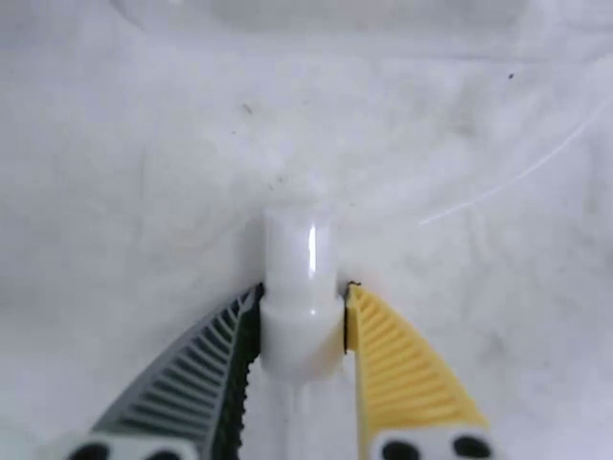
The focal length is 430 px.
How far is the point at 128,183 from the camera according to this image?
11.5 centimetres

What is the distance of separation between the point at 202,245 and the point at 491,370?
0.333 ft

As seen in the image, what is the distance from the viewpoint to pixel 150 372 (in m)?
0.09

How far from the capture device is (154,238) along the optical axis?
11.9 cm

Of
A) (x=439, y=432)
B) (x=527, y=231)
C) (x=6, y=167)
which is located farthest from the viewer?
(x=527, y=231)

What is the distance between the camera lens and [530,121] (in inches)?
4.92

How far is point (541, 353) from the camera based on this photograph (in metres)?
0.14

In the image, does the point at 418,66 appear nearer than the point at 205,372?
No

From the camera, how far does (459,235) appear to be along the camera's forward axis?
0.13 metres

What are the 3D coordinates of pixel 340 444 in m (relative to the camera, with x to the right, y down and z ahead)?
(0.011, 0.070, 0.142)

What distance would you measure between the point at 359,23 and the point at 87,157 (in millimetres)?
79

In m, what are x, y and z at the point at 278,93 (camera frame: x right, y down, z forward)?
(-0.008, -0.037, 0.115)

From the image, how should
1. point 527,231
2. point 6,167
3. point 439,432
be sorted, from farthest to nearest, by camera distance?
1. point 527,231
2. point 6,167
3. point 439,432

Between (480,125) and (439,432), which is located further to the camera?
(480,125)

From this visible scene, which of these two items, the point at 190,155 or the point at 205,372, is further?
the point at 190,155

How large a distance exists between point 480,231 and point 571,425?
8.2 cm

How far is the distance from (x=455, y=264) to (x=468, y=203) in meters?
0.02

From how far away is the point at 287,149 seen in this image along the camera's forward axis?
4.67 inches

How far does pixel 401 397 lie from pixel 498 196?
2.78 inches

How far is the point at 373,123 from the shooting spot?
0.393 feet

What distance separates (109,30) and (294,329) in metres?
0.09

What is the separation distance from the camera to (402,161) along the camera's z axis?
0.12m

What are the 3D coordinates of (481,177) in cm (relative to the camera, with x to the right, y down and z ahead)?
(5.1, -1.6, 12.7)
